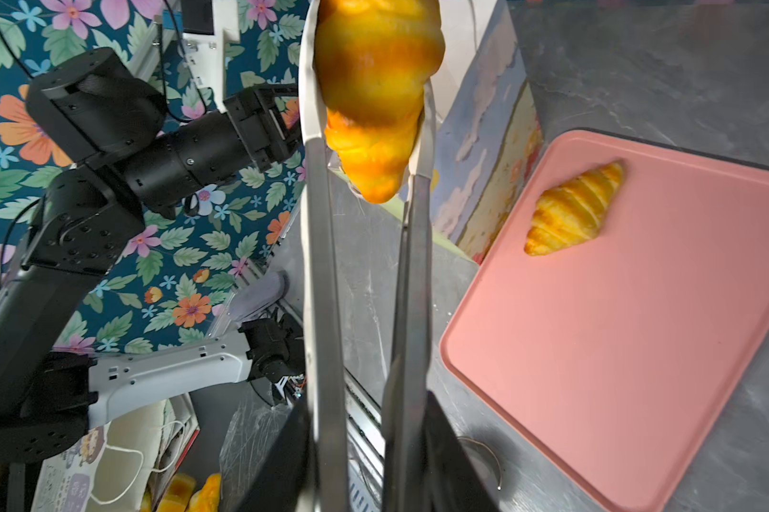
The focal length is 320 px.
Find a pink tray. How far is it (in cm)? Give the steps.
Pixel: (605, 338)
Opposite edges: (536, 447), (705, 158)
Apparent span = sqrt((705 - 536)^2 + (447 - 158)^2) = 335 px
True span: about 38.2 cm
Distance from the camera = focal length * true span / apparent span = 320 * 38.2 / 335 = 36.5 cm
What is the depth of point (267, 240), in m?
0.867
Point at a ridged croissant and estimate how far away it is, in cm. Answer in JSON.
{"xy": [570, 213], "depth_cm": 40.6}
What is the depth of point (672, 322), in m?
0.357
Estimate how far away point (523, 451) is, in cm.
40.0
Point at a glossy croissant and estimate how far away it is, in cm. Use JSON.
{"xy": [379, 42], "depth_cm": 10.2}
